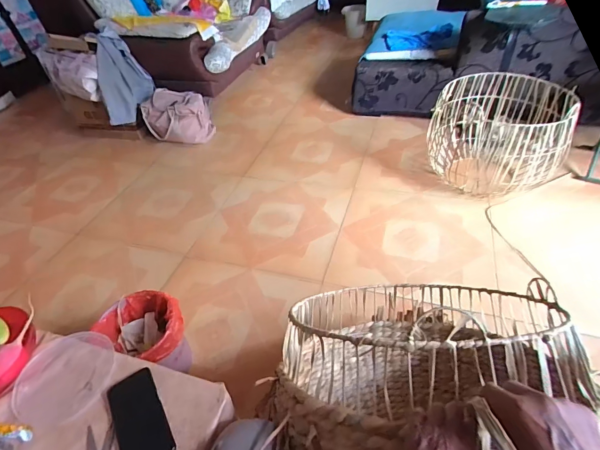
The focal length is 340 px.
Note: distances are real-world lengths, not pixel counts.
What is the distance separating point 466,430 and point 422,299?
1.850ft

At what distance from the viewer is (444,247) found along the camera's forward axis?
131.2 centimetres

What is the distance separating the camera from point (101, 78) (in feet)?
6.250

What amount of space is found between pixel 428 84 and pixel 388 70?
243 mm

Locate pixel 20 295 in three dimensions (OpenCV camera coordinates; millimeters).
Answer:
(-1079, 273, 1325)

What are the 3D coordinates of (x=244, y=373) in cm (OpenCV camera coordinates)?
(-17.0, 45.4, 104.8)

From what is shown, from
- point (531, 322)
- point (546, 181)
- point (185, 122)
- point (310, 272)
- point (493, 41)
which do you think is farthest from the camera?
point (185, 122)

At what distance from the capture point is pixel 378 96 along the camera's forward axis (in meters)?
2.024

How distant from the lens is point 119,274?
4.457 feet

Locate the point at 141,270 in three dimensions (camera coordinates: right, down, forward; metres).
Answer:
(-0.643, 0.185, 1.400)

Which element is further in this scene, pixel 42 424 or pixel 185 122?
pixel 185 122

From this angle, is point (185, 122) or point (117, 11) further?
point (117, 11)

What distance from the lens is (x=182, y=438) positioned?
541 mm

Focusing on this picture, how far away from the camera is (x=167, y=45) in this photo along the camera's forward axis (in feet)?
6.465

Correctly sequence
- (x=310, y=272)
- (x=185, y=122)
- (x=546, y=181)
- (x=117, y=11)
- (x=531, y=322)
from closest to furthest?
(x=531, y=322)
(x=310, y=272)
(x=546, y=181)
(x=185, y=122)
(x=117, y=11)

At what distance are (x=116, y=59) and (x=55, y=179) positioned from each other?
2.455 ft

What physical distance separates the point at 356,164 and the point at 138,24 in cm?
149.7

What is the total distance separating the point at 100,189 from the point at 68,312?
801 millimetres

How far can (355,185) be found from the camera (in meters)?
1.635

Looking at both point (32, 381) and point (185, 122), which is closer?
point (32, 381)

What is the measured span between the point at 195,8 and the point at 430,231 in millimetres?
2270

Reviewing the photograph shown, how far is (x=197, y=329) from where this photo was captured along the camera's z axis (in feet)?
4.050

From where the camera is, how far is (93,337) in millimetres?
687
